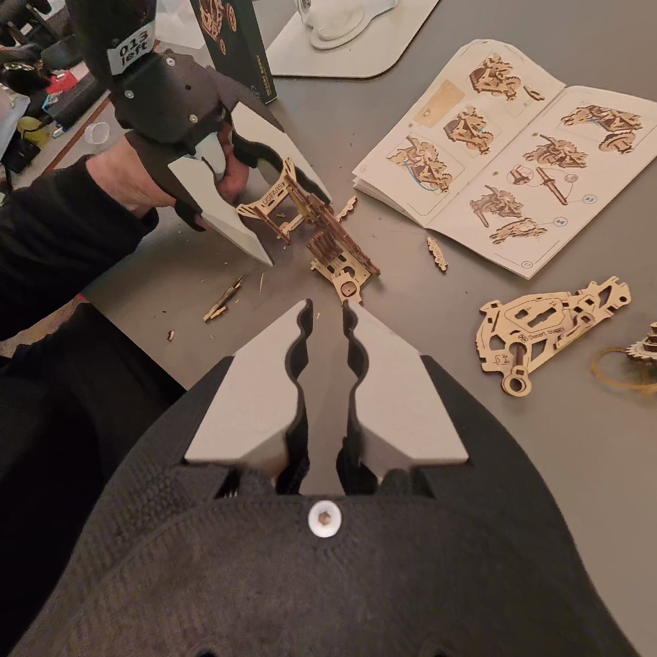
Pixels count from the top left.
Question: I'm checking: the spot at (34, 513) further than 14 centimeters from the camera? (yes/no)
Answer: yes

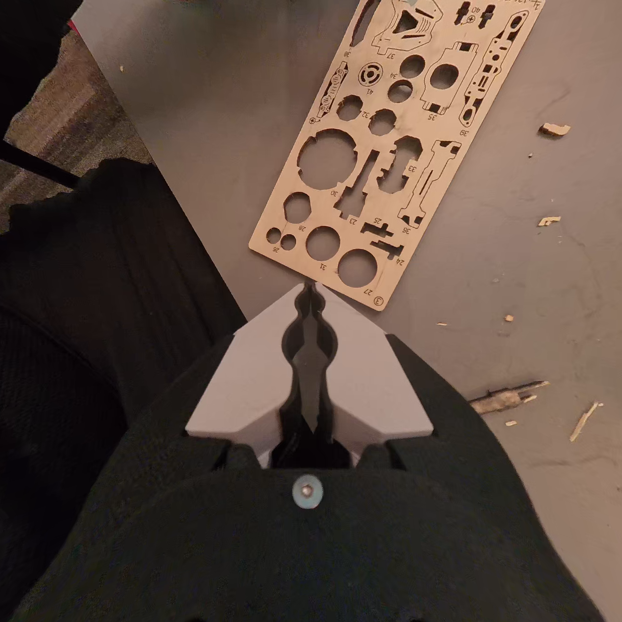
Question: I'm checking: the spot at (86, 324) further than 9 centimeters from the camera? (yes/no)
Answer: yes

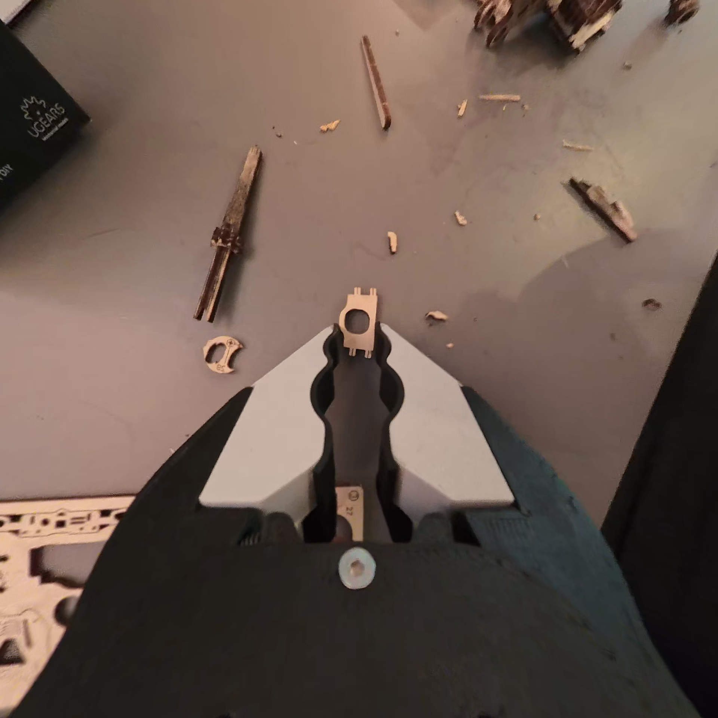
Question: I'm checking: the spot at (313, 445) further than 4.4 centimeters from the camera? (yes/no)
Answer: yes

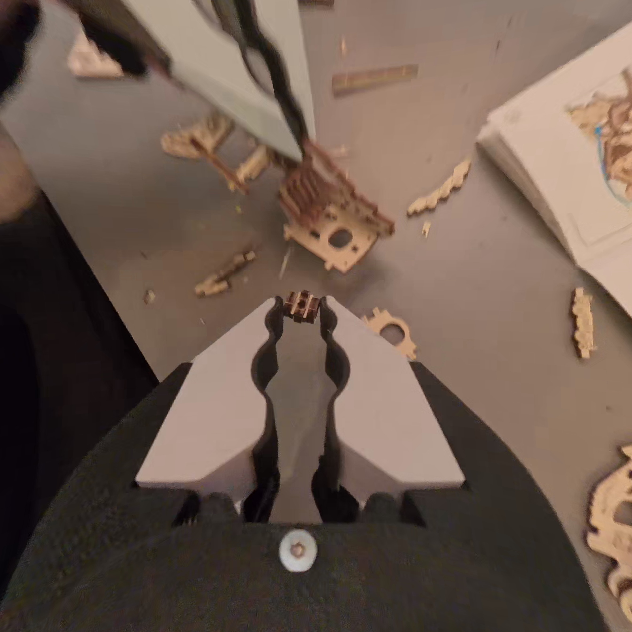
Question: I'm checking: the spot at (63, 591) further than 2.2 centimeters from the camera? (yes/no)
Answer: yes

